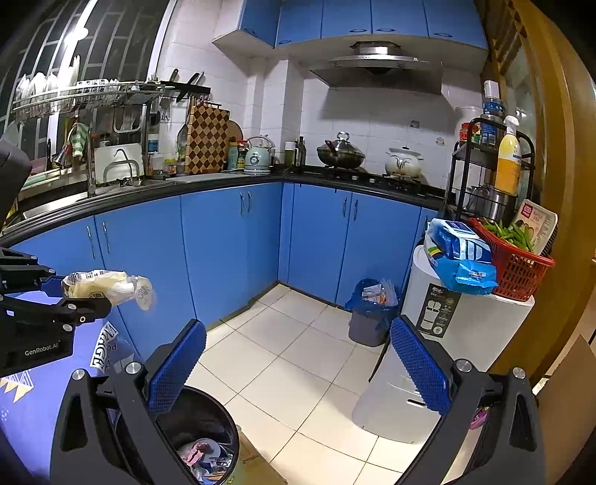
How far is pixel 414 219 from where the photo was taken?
3.347ft

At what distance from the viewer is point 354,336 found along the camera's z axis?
1167mm

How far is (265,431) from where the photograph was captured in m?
0.657

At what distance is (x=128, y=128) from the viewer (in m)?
0.842

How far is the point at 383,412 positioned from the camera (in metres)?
0.599

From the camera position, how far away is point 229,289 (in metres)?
1.203

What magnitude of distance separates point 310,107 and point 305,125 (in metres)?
0.175

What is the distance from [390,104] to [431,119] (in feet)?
1.056

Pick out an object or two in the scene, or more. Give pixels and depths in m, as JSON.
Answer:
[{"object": "bin", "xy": [225, 414], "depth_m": 0.279}]

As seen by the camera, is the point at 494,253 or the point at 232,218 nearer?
the point at 494,253

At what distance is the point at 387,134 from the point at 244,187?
1096 mm

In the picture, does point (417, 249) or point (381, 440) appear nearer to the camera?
point (417, 249)

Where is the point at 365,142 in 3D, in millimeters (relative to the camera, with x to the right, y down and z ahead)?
(501, -816, 1506)

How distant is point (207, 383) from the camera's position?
82.8 cm

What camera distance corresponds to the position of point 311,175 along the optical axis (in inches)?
58.06

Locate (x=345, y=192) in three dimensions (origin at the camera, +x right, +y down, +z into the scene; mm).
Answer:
(253, -320, 1171)

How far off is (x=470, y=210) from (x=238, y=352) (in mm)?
1178

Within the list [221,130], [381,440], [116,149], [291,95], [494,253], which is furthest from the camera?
[291,95]
